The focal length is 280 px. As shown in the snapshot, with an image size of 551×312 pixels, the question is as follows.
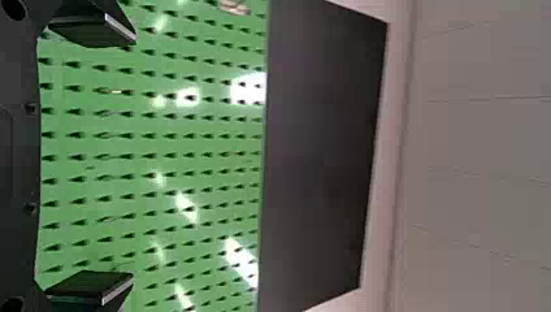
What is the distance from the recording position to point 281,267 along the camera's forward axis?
105.8 centimetres

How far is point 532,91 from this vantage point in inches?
38.40

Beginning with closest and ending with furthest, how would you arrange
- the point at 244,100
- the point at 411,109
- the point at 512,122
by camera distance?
1. the point at 244,100
2. the point at 512,122
3. the point at 411,109

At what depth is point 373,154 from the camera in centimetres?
123.8

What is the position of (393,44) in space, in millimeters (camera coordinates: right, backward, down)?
(534, -1262, -512)

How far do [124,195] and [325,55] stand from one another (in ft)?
2.60

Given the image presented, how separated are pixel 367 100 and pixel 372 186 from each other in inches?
15.92

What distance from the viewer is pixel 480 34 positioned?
109.9 centimetres

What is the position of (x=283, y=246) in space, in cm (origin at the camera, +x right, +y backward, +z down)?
(3.3, -104.8, 33.0)

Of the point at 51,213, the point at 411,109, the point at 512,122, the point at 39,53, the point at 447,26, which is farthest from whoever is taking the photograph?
the point at 411,109

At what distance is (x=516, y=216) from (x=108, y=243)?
1.34m

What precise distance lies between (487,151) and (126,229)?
1.28 meters

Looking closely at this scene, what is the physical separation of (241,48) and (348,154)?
0.61m

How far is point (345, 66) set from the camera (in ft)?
3.52

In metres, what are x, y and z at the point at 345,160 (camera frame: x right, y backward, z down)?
(0.286, -1.149, 0.010)

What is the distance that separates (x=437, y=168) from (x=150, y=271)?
120.9cm

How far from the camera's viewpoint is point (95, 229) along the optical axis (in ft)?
2.13

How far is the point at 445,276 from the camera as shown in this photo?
4.092ft

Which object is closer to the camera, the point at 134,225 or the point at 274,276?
the point at 134,225

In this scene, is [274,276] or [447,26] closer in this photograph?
[274,276]

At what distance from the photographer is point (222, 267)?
0.84 metres

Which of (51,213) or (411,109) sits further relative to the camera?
(411,109)

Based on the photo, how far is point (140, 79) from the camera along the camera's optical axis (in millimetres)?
659
